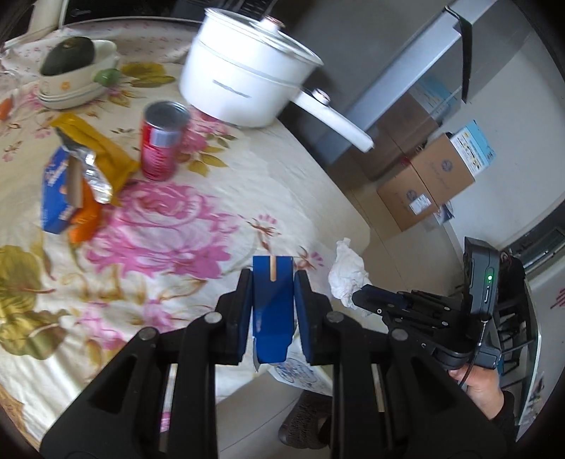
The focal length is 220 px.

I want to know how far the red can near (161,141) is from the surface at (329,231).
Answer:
Approximately 271 millimetres.
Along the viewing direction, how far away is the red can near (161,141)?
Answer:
That's 178 millimetres.
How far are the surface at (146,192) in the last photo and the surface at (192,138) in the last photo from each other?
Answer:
Somewhere around 124 millimetres.
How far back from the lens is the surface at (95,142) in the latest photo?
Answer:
Around 155 millimetres.
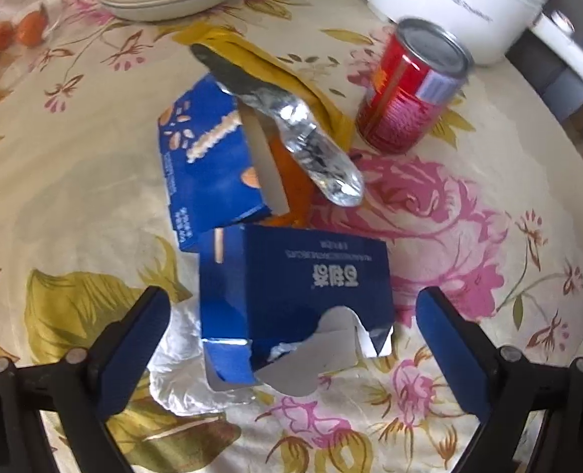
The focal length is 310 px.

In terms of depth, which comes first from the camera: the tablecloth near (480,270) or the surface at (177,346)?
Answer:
Going with the surface at (177,346).
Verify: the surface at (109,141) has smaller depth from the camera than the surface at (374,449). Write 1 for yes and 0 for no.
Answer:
0
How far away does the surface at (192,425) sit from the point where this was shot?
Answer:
Roughly 134 millimetres.
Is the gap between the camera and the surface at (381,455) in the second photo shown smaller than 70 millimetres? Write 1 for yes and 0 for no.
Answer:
0
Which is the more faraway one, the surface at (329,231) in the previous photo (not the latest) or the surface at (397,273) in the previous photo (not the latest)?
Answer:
the surface at (397,273) in the previous photo (not the latest)
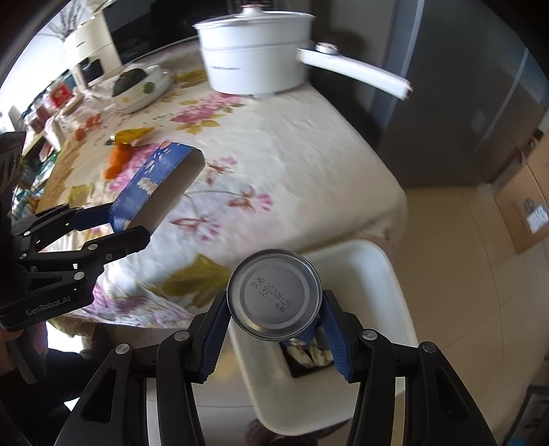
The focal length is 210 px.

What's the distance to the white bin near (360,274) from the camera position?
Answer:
320 millimetres or so.
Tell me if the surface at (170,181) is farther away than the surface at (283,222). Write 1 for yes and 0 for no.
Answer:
0
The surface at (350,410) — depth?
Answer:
It's about 186 millimetres away.
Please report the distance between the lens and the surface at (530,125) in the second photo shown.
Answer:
Looks like 257 millimetres.
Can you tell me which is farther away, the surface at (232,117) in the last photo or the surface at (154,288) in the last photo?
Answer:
Looks like the surface at (232,117) in the last photo.
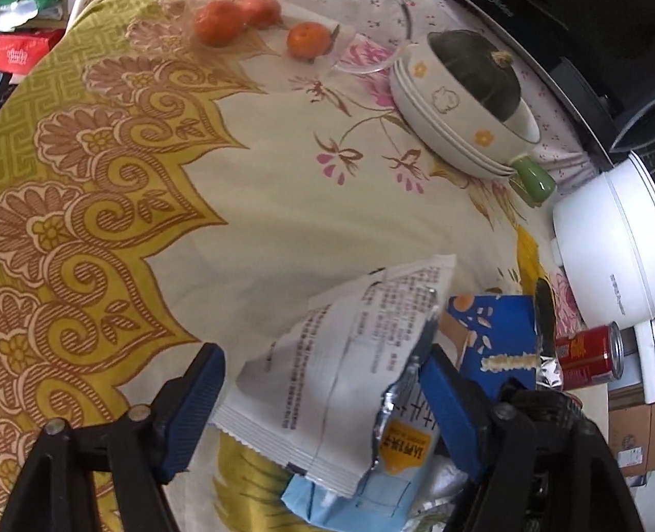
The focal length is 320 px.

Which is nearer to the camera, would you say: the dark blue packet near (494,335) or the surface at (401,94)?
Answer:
Looks like the dark blue packet near (494,335).
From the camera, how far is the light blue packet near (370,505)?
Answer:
Estimated at 98 millimetres.
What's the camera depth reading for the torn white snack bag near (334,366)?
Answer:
It's about 94 millimetres away.
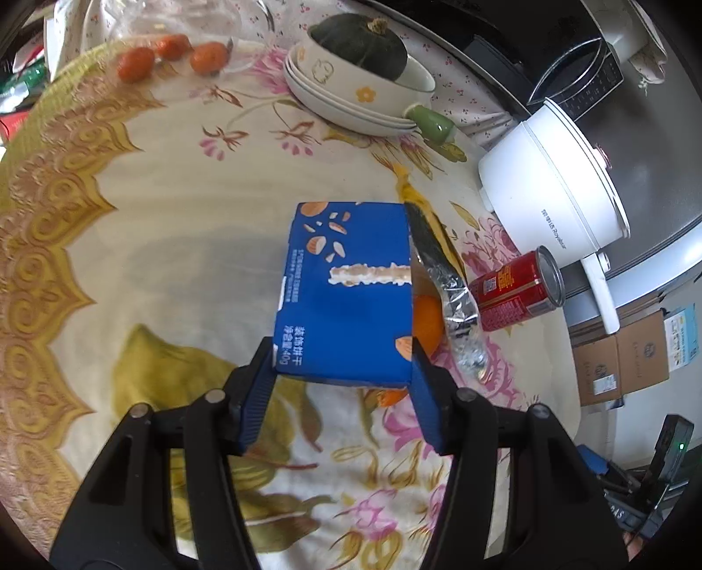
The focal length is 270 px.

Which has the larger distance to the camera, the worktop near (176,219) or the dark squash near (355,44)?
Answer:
The dark squash, it's more distant.
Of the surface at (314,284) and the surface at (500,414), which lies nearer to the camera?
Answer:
The surface at (500,414) sits closer.
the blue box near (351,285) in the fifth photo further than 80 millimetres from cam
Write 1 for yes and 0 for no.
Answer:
1
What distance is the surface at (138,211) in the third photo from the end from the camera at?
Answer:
It's about 126 millimetres away.
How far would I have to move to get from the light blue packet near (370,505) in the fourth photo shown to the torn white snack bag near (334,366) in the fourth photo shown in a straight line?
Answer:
~66 millimetres
